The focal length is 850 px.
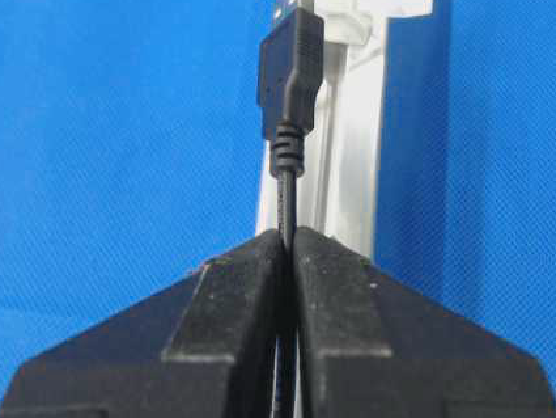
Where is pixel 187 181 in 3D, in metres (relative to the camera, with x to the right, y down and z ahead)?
(-0.026, -0.008, 0.243)

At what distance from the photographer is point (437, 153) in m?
0.248

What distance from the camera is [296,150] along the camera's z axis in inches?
6.47

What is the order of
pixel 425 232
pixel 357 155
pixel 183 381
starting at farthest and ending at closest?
1. pixel 425 232
2. pixel 357 155
3. pixel 183 381

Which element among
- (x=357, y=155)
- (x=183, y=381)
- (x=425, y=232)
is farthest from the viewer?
(x=425, y=232)

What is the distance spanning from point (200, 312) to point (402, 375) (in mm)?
31

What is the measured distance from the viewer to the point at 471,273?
0.772ft

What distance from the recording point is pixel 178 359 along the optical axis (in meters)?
0.083

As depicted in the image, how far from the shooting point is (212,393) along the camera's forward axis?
7.6cm

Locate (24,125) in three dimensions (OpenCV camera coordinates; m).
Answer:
(-0.074, -0.024, 0.248)

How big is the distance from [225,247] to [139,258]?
0.94 inches

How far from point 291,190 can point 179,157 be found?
0.090 m

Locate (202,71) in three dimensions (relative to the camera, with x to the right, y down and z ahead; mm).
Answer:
(-23, -41, 256)

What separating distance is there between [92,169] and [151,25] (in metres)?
0.050

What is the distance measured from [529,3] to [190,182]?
0.396 feet

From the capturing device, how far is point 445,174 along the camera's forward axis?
0.245m

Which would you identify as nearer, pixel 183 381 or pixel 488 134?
pixel 183 381

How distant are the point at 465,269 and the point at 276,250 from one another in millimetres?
103

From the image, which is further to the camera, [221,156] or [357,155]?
[221,156]

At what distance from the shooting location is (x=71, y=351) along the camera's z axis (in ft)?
0.280

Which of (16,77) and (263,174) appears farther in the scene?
(16,77)

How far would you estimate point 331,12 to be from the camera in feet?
0.738

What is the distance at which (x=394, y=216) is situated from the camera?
0.789 feet
